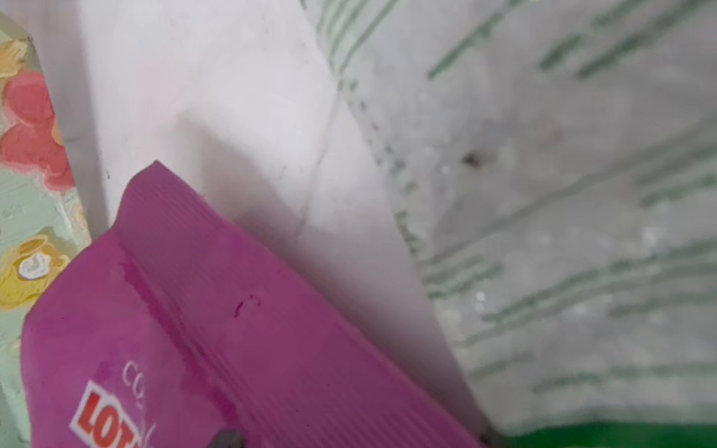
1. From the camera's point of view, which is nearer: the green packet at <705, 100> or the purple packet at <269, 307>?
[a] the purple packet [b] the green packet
[b] the green packet
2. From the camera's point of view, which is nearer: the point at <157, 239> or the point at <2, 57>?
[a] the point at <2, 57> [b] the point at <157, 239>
[b] the point at <157, 239>
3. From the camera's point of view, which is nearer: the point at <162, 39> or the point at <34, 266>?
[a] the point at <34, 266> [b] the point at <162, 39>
[b] the point at <162, 39>
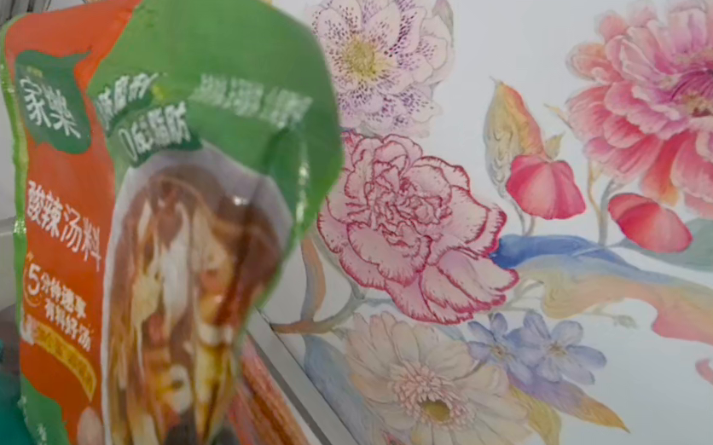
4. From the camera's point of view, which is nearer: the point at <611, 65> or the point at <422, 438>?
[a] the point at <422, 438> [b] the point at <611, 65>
[b] the point at <611, 65>
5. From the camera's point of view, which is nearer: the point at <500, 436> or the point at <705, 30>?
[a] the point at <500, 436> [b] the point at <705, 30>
[b] the point at <705, 30>
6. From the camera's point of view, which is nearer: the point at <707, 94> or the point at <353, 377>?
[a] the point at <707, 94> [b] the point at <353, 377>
[a] the point at <707, 94>
